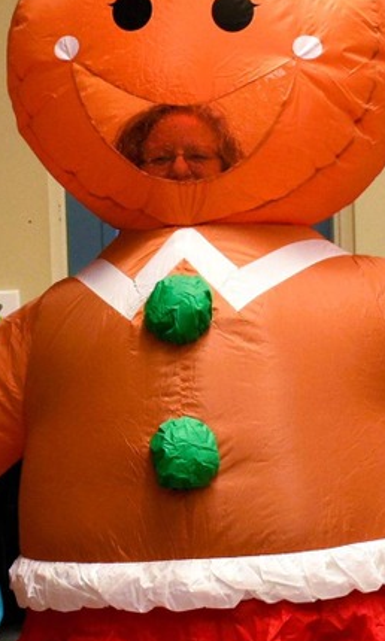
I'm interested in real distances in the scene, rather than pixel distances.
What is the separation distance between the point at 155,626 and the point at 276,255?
53cm

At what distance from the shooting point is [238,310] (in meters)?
1.89

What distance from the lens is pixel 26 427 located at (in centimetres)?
203

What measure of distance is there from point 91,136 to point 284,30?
0.97 ft

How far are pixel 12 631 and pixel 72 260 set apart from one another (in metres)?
1.30

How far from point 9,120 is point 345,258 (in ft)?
9.93

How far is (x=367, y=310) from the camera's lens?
194 centimetres

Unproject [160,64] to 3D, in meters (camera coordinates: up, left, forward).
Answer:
(0.34, 0.04, 1.88)

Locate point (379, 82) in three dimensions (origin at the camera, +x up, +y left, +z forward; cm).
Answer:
(32, -26, 194)

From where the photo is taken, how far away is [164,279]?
1.89 metres

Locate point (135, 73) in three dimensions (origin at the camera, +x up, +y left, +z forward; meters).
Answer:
(0.33, 0.08, 1.90)

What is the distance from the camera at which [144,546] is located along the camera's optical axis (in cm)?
183

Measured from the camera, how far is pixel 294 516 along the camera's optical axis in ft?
5.93

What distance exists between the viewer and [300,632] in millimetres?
1793

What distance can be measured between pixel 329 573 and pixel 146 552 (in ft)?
0.77

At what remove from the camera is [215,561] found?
5.89 ft

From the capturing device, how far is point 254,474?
71.5 inches

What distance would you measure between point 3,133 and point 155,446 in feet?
10.5
